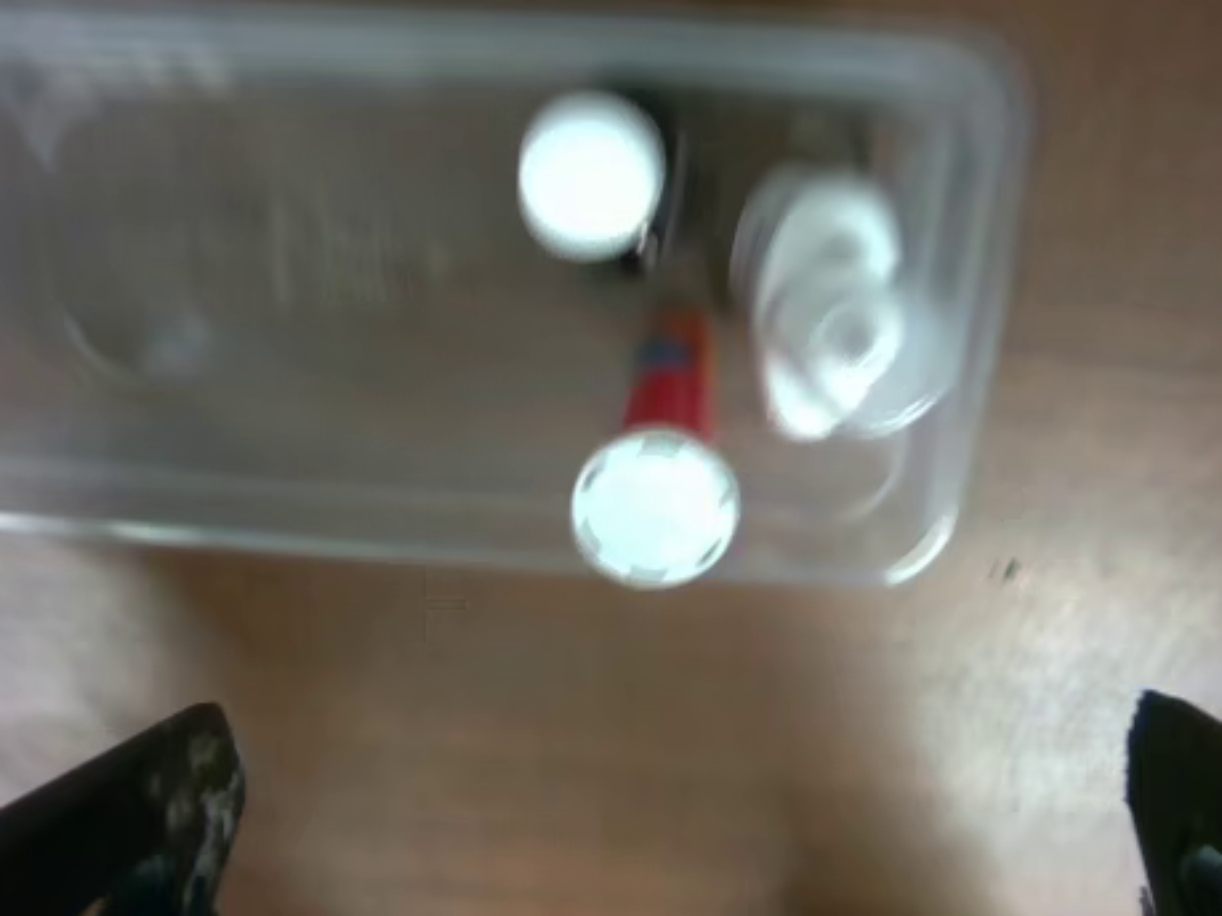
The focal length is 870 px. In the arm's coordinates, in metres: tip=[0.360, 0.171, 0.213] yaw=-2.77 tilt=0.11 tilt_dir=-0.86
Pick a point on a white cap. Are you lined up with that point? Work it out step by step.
White cap: at (656, 507)
Going straight down, the gripper lands at: (670, 476)
Gap right in the picture ≈ -0.003 m
Gap up in the picture ≈ -0.007 m
Picture right, in the arm's axes = (cos(yaw), sin(yaw)) = (cos(-2.77), sin(-2.77)) = (-0.932, -0.363)
Picture up, in the arm's axes = (-sin(yaw), cos(yaw)) = (0.363, -0.932)
Move = gap right × picture right + gap up × picture up = -0.003 × (-0.932, -0.363) + (-0.007) × (0.363, -0.932) = (0.000, 0.008) m
New position = tip + move = (0.360, 0.171) + (0.000, 0.008) = (0.360, 0.179) m
Distance to move = √(0.000² + 0.008²) = 0.008 m
Lined up (within 0.02 m)? 0.008 < 0.02, so yes
